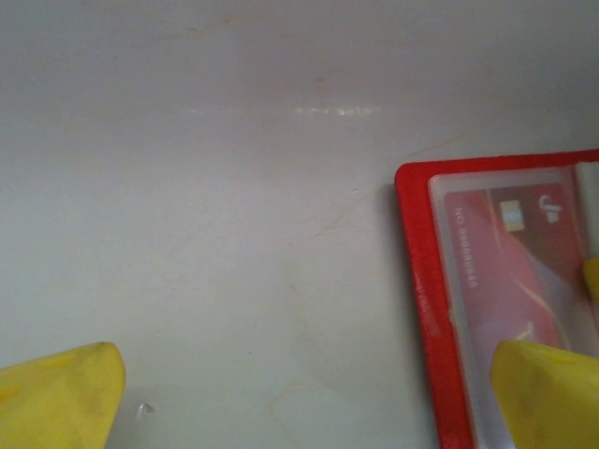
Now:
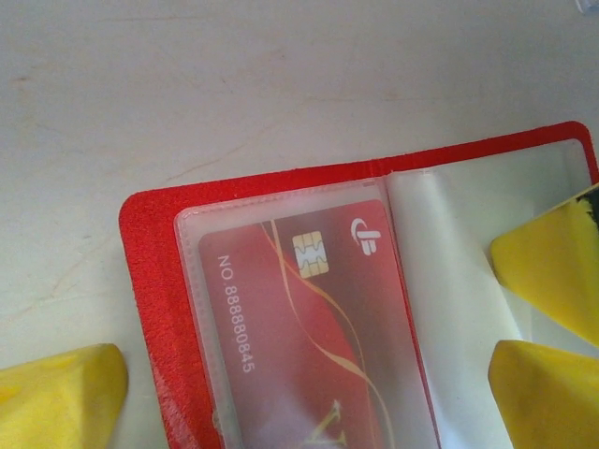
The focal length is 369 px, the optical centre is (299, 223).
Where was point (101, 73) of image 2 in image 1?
[368, 78]
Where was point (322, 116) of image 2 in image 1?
[519, 118]
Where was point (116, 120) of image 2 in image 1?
[377, 110]
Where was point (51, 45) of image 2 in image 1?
[337, 58]
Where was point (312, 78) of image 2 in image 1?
[511, 89]
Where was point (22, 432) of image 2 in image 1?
on the gripper
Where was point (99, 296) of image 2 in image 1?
[363, 232]
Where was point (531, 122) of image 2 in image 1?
out of view
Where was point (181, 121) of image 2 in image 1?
[419, 114]
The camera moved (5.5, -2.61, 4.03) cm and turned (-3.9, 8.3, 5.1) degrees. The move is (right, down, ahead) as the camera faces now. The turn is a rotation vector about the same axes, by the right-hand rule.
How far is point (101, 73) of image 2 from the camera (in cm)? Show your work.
Same point in image 1: (368, 78)
Lens distortion: small
With the camera's turn undone = (368, 78) rotated by (3.9, -8.3, -5.1) degrees = (301, 47)
Disparity in x = 301 - 101 = 200 px
Pixels from centre = 301 - 299 = 2 px
Depth = (focal length * move right - pixels from centre * move ahead) / disparity = (369 * 5.5 - 2 * 4.03) / 200 = (2029.5 - 8.06) / 200 = 2021.44 / 200 = 10.1 cm
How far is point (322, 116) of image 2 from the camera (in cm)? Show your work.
Same point in image 1: (519, 118)
Lens distortion: small
With the camera's turn undone = (519, 118) rotated by (3.9, -8.3, -5.1) degrees = (445, 83)
Disparity in x = 445 - 322 = 123 px
Pixels from centre = 445 - 299 = 146 px
Depth = (focal length * move right - pixels from centre * move ahead) / disparity = (369 * 5.5 - 146 * 4.03) / 123 = (2029.5 - 588.38) / 123 = 1441.12 / 123 = 11.7 cm
